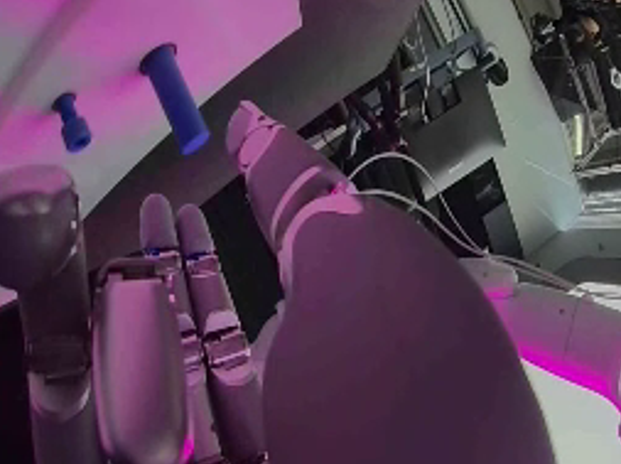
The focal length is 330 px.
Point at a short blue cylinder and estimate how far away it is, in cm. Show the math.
Pixel: (160, 65)
Edge pixels: (154, 50), (195, 150)
Size in the image = √((195 - 154)² + (150 - 50)²) = 108 px
Physical size ≈ 4.7 cm
Distance = focal length × physical size / size in the image = 330 × 4.7 / 108 = 14.4 cm
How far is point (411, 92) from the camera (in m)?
1.30
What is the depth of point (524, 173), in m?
2.52
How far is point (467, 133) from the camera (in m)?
1.28
